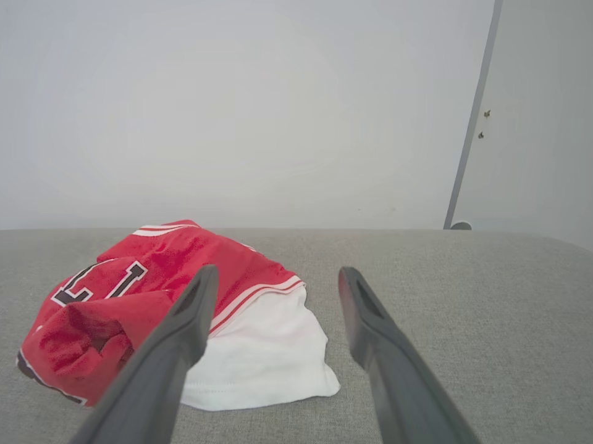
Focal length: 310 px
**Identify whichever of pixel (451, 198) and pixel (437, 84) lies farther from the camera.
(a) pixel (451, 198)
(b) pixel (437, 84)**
a

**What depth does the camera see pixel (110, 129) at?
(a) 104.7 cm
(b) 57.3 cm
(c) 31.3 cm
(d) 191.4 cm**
b

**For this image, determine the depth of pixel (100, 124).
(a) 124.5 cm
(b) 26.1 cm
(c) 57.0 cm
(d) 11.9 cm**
c

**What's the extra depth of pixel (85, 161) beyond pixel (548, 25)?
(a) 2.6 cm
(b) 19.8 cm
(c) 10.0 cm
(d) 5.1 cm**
c

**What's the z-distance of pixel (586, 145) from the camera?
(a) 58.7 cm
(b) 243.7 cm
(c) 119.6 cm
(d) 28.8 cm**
a

